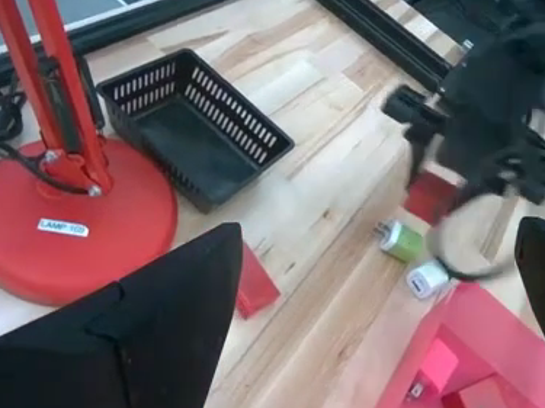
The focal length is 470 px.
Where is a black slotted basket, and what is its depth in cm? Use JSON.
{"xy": [180, 112], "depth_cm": 50.0}
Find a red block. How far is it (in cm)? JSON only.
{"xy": [257, 292], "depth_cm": 40.2}
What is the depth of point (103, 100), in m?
0.418
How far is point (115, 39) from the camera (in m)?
0.517
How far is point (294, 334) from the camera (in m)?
0.411
